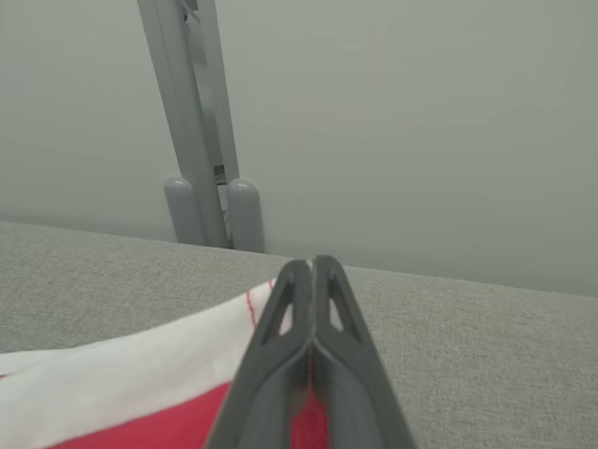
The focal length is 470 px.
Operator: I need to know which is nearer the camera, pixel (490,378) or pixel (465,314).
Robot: pixel (490,378)
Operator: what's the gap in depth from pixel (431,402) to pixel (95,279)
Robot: 3.1 inches
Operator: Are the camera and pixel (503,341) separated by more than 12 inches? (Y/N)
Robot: N
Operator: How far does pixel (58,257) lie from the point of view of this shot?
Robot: 11.2 inches
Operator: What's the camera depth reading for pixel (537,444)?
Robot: 6.7 inches
